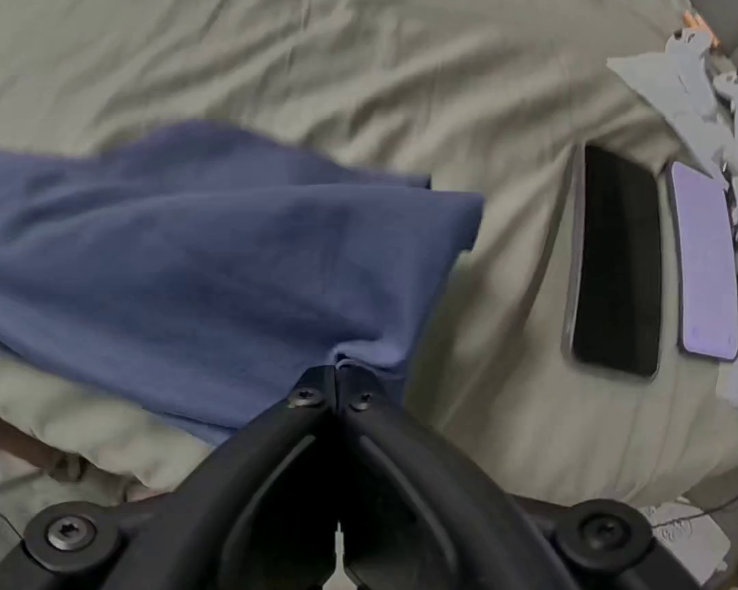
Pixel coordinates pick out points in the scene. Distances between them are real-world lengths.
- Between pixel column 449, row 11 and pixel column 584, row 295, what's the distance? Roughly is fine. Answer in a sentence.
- The Euclidean distance from pixel column 449, row 11 to pixel column 584, row 295 measures 26 cm.
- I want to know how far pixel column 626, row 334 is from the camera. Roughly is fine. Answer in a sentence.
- The range from the camera to pixel column 626, row 334 is 22 cm.
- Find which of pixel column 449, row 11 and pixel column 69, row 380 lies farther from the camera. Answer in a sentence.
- As for pixel column 449, row 11 and pixel column 69, row 380, the farther away is pixel column 449, row 11.
